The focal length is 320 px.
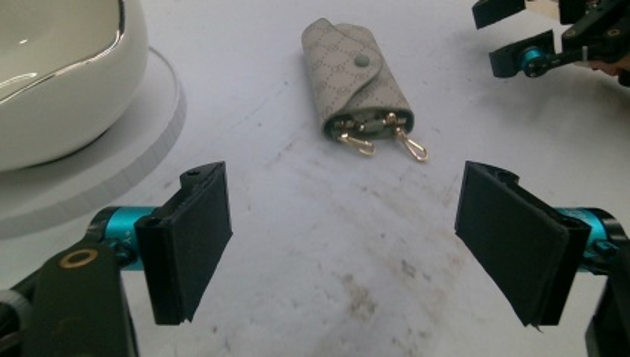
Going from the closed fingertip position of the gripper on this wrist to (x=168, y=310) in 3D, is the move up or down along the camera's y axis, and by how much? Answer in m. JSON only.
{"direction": "down", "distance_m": 0.022}

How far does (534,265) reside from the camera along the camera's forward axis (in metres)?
0.07

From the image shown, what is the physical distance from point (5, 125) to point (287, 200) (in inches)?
4.79

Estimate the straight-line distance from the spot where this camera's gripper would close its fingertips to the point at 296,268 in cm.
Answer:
6.0

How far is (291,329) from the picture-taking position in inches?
5.53

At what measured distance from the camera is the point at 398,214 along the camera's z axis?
0.594ft

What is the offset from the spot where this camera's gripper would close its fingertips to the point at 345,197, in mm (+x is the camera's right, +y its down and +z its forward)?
(8, 3, 71)

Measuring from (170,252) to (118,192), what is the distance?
127mm

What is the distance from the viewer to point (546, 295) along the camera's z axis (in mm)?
69

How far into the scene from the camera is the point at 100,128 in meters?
0.16

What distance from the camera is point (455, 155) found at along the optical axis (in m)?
0.21

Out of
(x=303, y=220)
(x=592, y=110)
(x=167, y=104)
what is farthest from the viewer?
(x=592, y=110)

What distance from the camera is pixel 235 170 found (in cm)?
19.0

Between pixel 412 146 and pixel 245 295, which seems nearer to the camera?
pixel 245 295

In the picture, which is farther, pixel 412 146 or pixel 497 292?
pixel 412 146

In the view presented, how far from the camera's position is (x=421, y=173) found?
0.20 metres

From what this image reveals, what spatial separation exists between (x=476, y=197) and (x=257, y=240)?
0.350ft

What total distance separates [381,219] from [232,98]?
0.436ft

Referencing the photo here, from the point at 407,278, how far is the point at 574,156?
0.17 metres

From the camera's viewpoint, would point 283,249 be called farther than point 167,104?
No

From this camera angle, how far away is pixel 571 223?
6.6cm

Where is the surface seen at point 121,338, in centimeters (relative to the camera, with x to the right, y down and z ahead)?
(-2.8, 2.3, 4.7)

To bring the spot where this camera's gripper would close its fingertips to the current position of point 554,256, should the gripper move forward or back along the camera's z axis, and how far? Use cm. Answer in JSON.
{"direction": "back", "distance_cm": 4.7}

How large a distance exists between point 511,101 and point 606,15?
76 millimetres

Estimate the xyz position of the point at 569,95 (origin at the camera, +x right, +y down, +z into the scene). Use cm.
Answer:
(21.6, -7.0, 27.1)

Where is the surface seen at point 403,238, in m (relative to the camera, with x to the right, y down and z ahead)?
(0.047, 0.032, 0.172)

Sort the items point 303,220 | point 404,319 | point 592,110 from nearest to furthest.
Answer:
point 404,319, point 303,220, point 592,110
